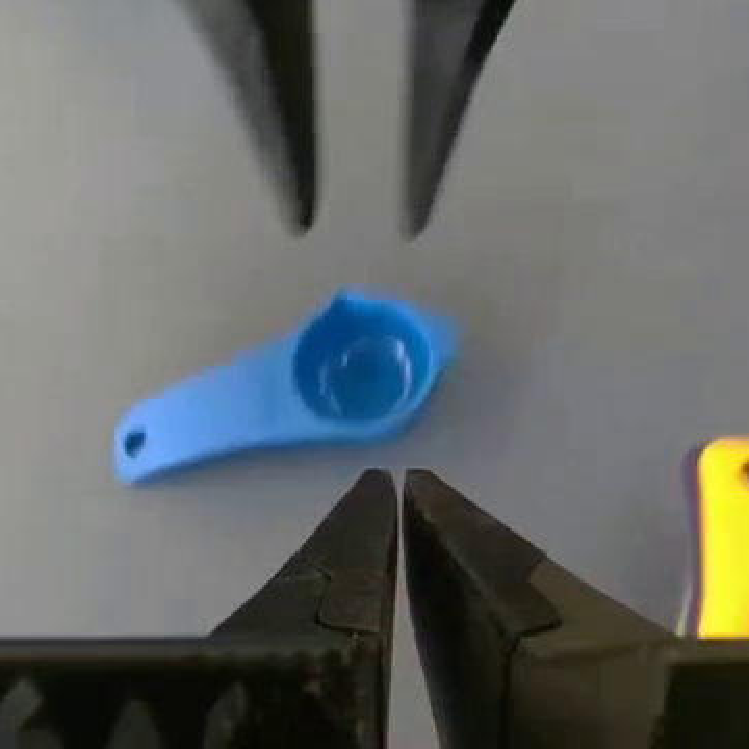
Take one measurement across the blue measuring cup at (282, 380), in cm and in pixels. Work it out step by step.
Actual span ≈ 12.5 cm
Edges: (128, 408), (450, 350)
Apparent span = √((450 − 128)² + (408 − 350)²) = 327 px
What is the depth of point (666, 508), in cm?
21.5
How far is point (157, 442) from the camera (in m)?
0.25
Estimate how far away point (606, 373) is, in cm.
23.7
